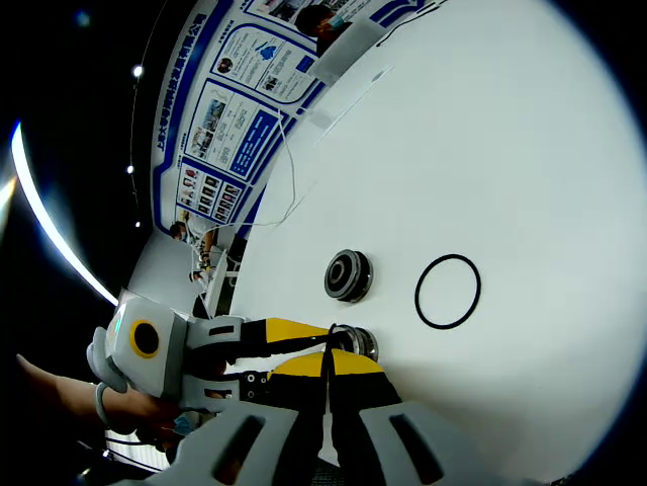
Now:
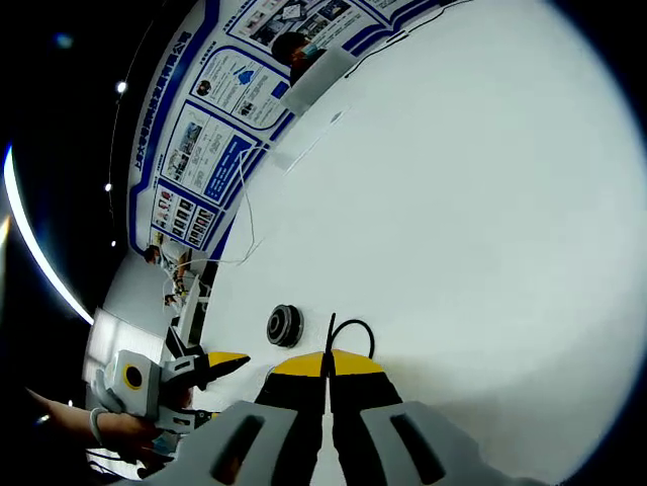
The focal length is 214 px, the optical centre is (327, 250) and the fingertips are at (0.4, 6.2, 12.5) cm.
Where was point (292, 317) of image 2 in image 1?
[361, 264]
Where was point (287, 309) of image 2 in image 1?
[354, 254]
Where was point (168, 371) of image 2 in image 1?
[199, 333]
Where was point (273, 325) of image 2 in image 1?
[335, 274]
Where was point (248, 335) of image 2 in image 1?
[292, 298]
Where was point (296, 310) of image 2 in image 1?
[364, 256]
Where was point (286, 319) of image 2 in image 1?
[354, 265]
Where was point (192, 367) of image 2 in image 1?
[237, 336]
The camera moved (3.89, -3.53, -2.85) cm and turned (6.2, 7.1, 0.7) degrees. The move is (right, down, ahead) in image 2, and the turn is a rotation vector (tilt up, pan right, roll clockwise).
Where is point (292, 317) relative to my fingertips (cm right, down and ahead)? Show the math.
Match in image 1: (361, 264)
Lens distortion: small
Corrected for the turn = (361, 264) rotated by (-6.2, -7.1, -0.7) degrees = (335, 287)
Disparity in x = 335 - 292 = 43 px
Pixels from centre = 335 - 327 = 8 px
Depth = (focal length * move right - pixels from centre * move ahead) / disparity = (214 * 3.89 - 8 * (-2.85)) / 43 = (832.46 - (-22.8)) / 43 = 855.26 / 43 = 19.9 cm
Right of the camera ~ -3.4 cm
Down from the camera ~ 6.6 cm
From the fingertips = (right, down, depth) - fingertips = (-3.4, 6.6, 19.9) - (0.4, 6.2, 12.5) = (-3.8, 0.4, 7.4) cm
Between the fingers? no
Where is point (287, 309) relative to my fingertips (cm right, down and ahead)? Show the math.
Match in image 1: (354, 254)
Lens distortion: small
Corrected for the turn = (354, 254) rotated by (-6.2, -7.1, -0.7) degrees = (328, 277)
Disparity in x = 328 - 287 = 41 px
Pixels from centre = 328 - 327 = 1 px
Depth = (focal length * move right - pixels from centre * move ahead) / disparity = (214 * 3.89 - 1 * (-2.85)) / 41 = (832.46 - (-2.85)) / 41 = 835.31 / 41 = 20.4 cm
Right of the camera ~ -3.9 cm
Down from the camera ~ 5.8 cm
From the fingertips = (right, down, depth) - fingertips = (-3.9, 5.8, 20.4) - (0.4, 6.2, 12.5) = (-4.3, -0.4, 7.9) cm
Between the fingers? no
